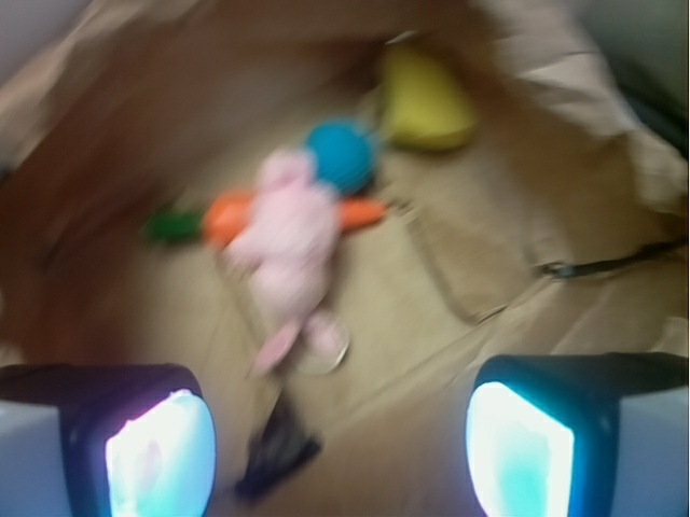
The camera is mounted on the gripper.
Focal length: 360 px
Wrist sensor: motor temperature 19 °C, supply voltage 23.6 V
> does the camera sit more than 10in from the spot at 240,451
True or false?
False.
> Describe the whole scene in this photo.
A pink plush toy lies across an orange carrot with a green top, inside a brown cardboard or paper container. A blue ball and a yellow wedge-like object are nearby, along with a small dark object. The gripper's fingers show at the bottom of the slightly blurry view.
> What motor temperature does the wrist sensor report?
The motor temperature is 19 °C.
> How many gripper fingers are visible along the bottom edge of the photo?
Two gripper fingers are visible.
